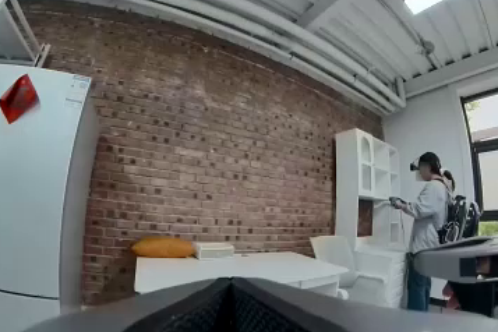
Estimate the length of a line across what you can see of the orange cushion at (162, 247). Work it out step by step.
Real span ≈ 36.0 cm
Edges: (131, 247), (193, 247)
Span in pixels = 193 - 131 = 62 px
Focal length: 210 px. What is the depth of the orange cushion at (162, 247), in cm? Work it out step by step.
Depth = focal length * real span / span in pixels = 210 * 36.0 / 62 = 121.9 cm
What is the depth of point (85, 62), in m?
1.204
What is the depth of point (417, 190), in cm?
236.2
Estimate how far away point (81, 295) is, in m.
1.044
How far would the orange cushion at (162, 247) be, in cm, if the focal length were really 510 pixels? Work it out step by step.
Depth = focal length * real span / span in pixels = 510 * 36.0 / 62 = 296.1 cm
